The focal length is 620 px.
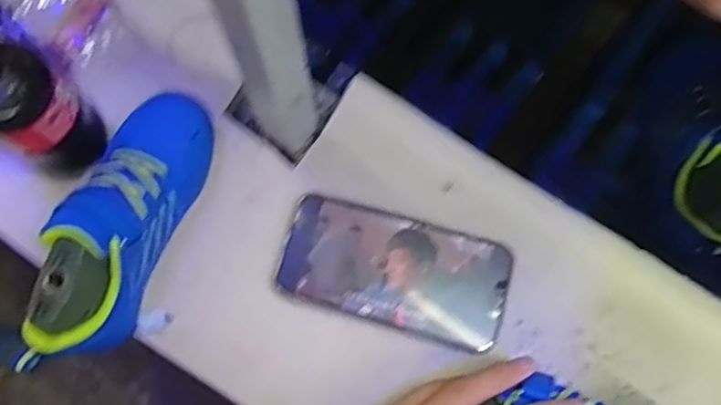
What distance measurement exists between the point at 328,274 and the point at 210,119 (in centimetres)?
14.9

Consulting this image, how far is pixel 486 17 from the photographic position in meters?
0.586

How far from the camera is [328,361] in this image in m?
0.439

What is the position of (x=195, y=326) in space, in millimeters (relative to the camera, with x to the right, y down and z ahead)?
(-118, 88, 442)

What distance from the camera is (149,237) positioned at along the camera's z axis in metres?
0.412

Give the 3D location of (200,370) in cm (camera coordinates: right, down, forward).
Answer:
(-11.3, 11.9, 43.7)

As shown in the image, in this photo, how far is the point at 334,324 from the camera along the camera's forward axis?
1.450 ft

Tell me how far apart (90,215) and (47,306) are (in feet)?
0.200

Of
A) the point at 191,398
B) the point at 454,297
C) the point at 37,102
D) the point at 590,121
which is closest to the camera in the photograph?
the point at 37,102

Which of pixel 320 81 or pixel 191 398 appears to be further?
pixel 191 398

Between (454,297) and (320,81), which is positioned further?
(320,81)

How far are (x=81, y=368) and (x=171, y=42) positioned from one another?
0.885 m

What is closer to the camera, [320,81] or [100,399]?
[320,81]

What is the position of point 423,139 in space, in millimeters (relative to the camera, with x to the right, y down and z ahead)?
(48, -48, 471)

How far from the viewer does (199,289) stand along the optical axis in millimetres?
444

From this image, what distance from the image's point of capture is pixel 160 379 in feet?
3.764

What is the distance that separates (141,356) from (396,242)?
89.5 cm

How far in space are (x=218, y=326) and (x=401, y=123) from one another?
202 mm

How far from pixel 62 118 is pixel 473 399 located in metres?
0.315

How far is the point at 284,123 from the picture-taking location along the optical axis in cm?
42.1

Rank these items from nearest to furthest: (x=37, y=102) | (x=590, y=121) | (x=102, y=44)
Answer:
(x=37, y=102)
(x=102, y=44)
(x=590, y=121)

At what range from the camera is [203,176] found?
1.502ft

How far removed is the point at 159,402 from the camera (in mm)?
1139
